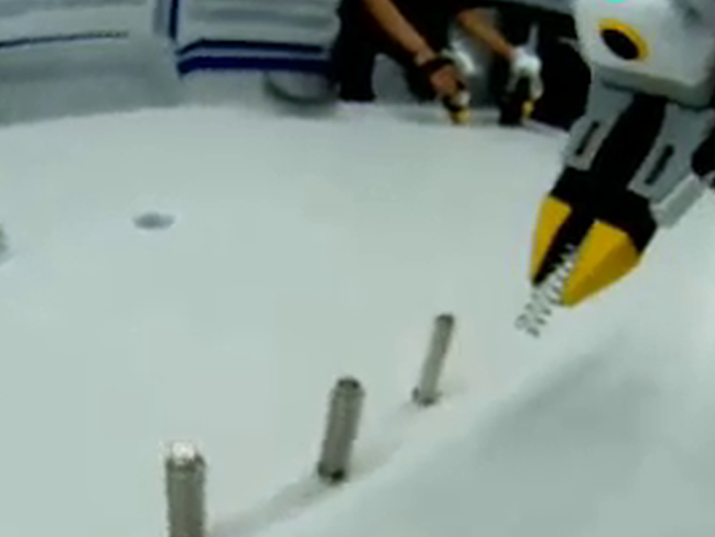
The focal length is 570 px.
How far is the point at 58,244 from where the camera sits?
1.511ft

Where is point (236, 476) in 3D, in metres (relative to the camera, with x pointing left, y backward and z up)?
(0.058, -0.261, -0.101)

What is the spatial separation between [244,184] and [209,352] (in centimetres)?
36.1

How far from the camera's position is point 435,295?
1.587ft

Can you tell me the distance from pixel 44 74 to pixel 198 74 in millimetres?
1476

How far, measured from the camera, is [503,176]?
0.945 metres

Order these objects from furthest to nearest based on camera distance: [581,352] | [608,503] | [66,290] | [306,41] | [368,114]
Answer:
[306,41], [368,114], [581,352], [66,290], [608,503]

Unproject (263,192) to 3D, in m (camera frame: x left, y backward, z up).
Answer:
(0.108, -0.655, 0.089)

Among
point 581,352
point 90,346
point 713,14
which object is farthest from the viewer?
point 581,352

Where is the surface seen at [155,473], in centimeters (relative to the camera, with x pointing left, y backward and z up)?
(9.7, -25.1, -9.8)

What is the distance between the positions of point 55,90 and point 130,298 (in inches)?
29.65

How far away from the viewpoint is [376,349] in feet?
1.277

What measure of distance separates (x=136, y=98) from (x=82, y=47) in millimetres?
158

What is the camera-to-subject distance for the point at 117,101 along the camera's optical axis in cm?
102.3

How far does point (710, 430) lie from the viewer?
1.184 ft

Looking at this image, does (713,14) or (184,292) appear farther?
(184,292)

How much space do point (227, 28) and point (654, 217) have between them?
239.3 centimetres

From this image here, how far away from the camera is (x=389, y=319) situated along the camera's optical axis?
43.0 cm

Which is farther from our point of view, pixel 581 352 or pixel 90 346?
pixel 581 352

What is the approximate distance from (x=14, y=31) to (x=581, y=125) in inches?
81.29

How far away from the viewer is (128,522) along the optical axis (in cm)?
22.1

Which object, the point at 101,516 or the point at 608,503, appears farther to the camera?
the point at 608,503

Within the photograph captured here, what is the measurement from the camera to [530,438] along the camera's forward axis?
12.82 inches
